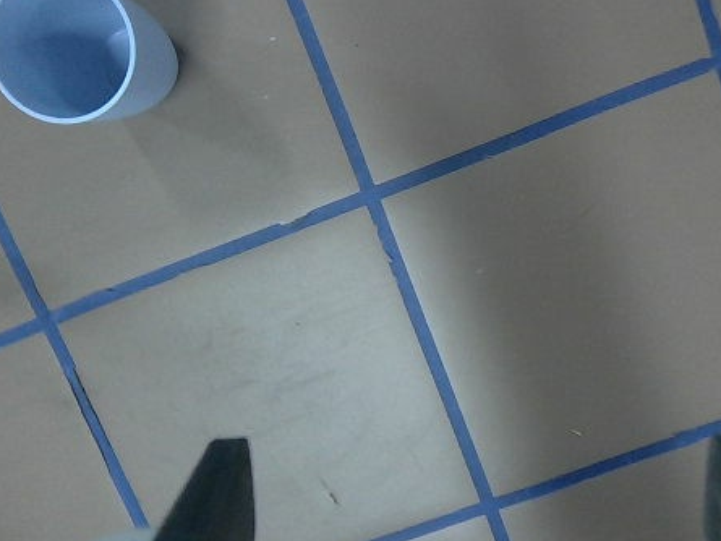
Input: Tell me if the point at 85,130 is nearer to the camera than 100 cm.
[1] No
[2] Yes
Output: 2
Input: Give the depth of the cup at 80,47 relative to the camera.
[1] 7.9 cm
[2] 14.5 cm
[3] 26.6 cm
[4] 48.7 cm
Output: 4
Input: Can you tell how far the point at 679,187 is from the camera?
[1] 47.8 cm
[2] 11.5 cm
[3] 23.4 cm
Output: 1
Input: Report the depth value at the point at 465,46.
[1] 25.0 cm
[2] 89.9 cm
[3] 170.5 cm
[4] 47.4 cm
Output: 4
Input: What's the camera's distance to the point at 122,290?
[1] 52.7 cm
[2] 31.1 cm
Output: 1
